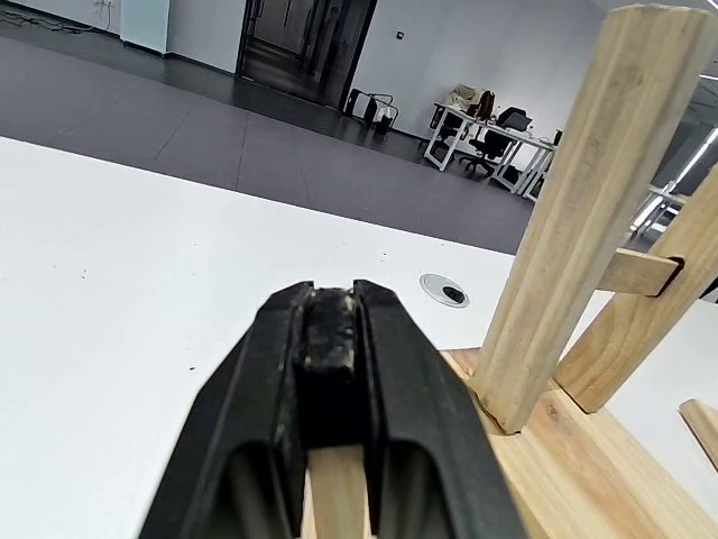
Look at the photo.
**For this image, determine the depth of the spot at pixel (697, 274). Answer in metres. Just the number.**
0.225

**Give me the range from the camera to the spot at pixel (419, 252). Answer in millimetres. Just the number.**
466

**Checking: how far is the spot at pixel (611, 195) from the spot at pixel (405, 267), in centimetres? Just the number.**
27.4

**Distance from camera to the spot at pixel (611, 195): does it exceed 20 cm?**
Nope

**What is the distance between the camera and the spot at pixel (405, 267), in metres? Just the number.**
0.415

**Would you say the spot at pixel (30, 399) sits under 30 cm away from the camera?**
Yep

